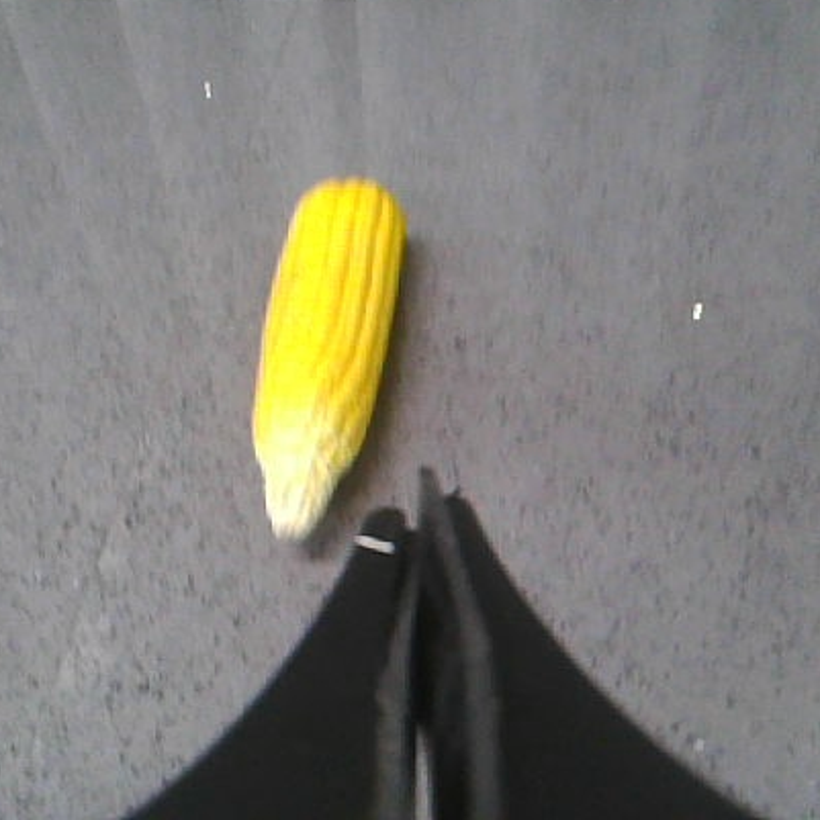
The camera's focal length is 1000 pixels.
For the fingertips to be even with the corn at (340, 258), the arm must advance 29.1 cm.
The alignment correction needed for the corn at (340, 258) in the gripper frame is 3.1 cm left and 5.5 cm down.
